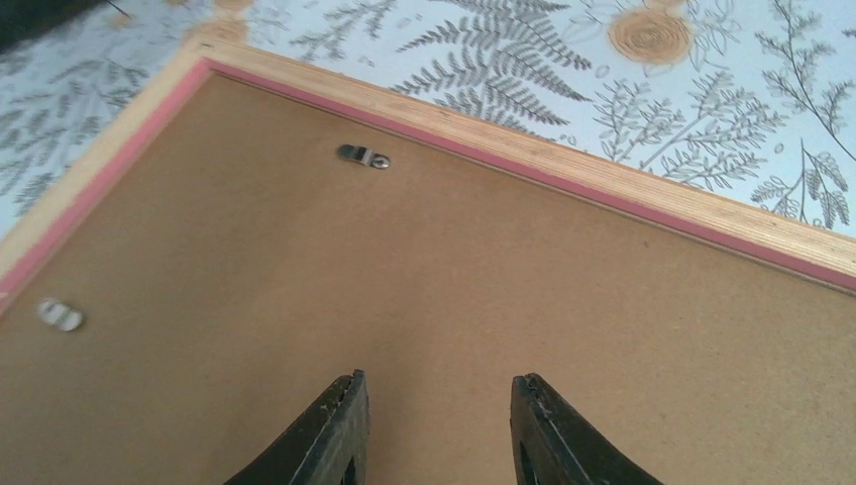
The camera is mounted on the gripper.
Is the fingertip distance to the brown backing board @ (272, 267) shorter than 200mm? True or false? true
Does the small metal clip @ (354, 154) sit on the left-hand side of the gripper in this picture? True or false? true
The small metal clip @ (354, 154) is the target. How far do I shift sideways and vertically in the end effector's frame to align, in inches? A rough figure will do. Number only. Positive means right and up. [-1, 1]
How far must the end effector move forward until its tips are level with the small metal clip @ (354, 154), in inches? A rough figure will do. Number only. 5
